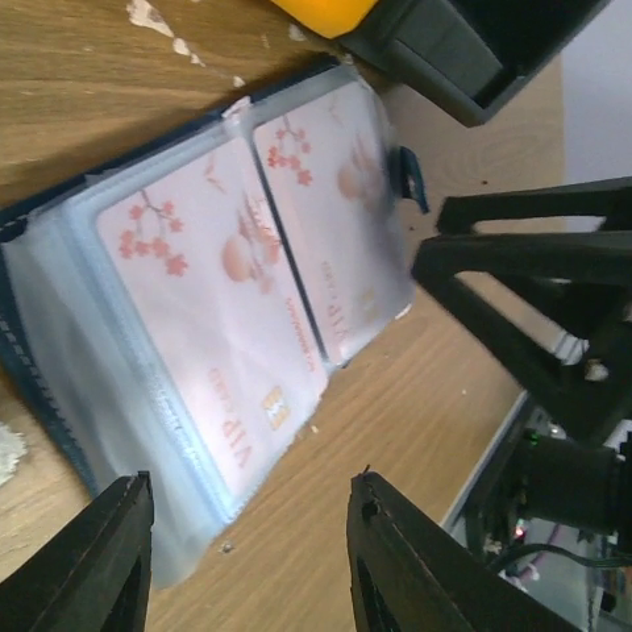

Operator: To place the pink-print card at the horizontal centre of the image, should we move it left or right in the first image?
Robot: right
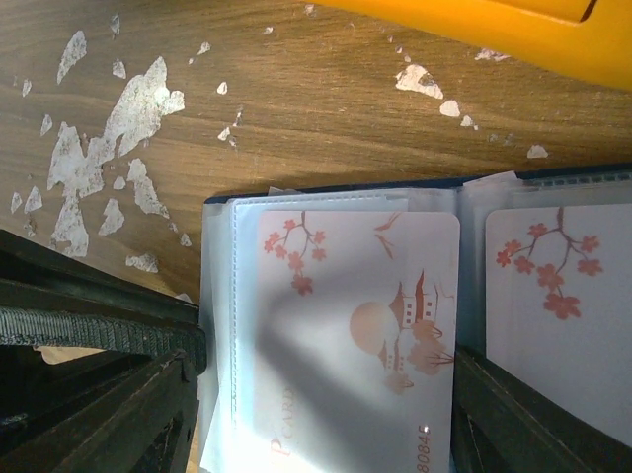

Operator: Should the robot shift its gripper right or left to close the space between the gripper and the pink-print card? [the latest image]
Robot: right
